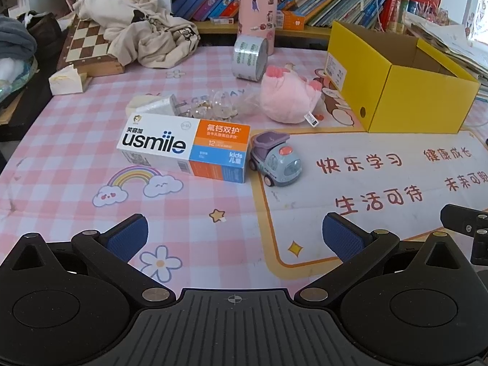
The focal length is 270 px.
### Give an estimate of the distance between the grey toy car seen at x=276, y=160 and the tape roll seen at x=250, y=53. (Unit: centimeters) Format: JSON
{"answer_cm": 23.0}

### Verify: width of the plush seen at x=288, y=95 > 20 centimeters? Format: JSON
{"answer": false}

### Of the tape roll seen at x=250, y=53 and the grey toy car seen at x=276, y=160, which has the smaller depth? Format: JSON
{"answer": "grey toy car"}

